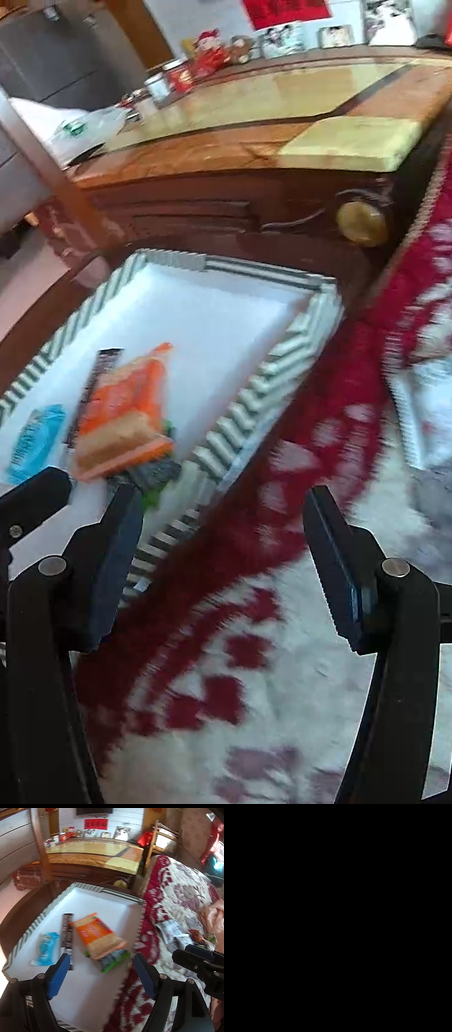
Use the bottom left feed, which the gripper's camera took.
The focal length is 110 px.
Would you say the blue packet at column 46, row 949 or the white tray at column 86, row 994 is farther from the camera? Reply in plain English.

Farther: the blue packet

Would you say the orange cracker pack at column 98, row 935 or the dark bar at column 68, row 935 is farther from the camera? Reply in plain English.

Farther: the dark bar

Would you say the spot at pixel column 133, row 940 or the green packet at column 115, row 960 is farther from the camera? Reply in plain English.

Farther: the spot at pixel column 133, row 940

